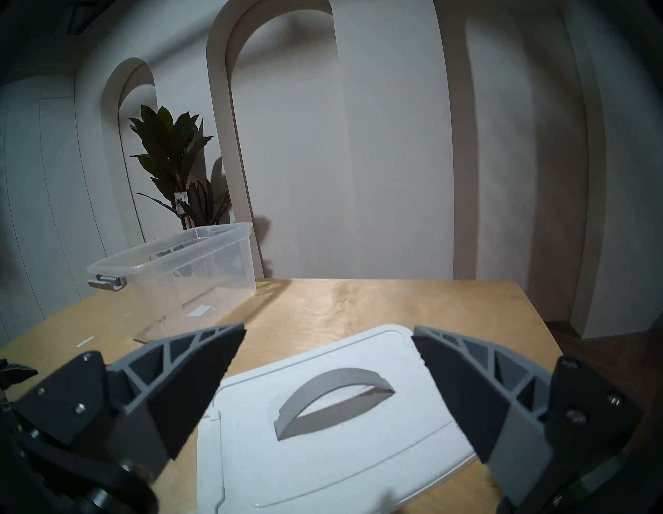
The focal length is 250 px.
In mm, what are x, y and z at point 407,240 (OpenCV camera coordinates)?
(428, -80, 1335)

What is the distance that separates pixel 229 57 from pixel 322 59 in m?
0.669

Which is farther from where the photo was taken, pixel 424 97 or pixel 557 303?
pixel 557 303

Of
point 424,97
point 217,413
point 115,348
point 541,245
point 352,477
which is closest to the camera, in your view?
point 352,477

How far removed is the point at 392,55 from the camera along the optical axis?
1.067 metres

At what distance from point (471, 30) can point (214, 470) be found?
1.833m

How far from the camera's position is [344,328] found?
406 millimetres

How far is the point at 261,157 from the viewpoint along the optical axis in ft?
5.353

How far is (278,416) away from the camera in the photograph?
0.767 ft

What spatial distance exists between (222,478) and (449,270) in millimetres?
1353

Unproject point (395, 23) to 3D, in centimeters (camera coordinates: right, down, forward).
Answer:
(32.1, -109.8, 100.7)

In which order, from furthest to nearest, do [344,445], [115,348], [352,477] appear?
[115,348]
[344,445]
[352,477]

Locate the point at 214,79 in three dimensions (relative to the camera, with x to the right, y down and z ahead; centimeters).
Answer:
(-70.1, -108.9, 139.5)

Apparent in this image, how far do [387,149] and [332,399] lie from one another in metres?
1.215

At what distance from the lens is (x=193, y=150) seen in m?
1.337

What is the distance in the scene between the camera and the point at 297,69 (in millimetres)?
1373

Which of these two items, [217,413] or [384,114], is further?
[384,114]

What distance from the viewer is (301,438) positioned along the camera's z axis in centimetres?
21.9

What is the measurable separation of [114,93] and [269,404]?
2818 millimetres

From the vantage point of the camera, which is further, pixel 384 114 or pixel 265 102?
pixel 265 102

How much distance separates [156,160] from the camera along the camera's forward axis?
127.3 centimetres

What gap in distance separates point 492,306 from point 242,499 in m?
0.427

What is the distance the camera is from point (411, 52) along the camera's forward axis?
1038mm
